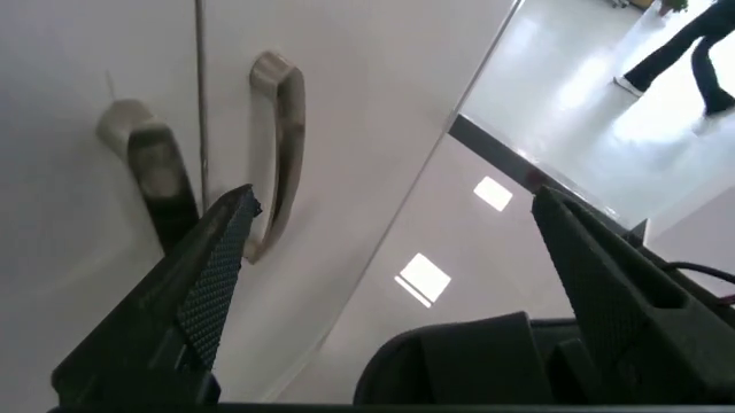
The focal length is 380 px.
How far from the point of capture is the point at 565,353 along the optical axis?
0.283 metres

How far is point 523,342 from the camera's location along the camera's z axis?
0.253 metres

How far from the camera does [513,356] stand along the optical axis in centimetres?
25.0

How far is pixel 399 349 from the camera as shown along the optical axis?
274 mm

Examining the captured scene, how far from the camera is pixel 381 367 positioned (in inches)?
10.55
